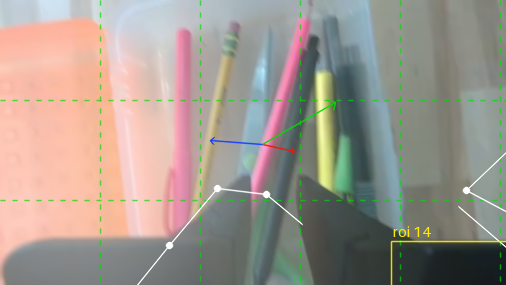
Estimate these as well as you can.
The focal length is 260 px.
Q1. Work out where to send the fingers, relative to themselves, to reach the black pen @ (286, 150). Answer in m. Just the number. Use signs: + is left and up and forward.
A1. (-0.007, 0.005, 0.033)

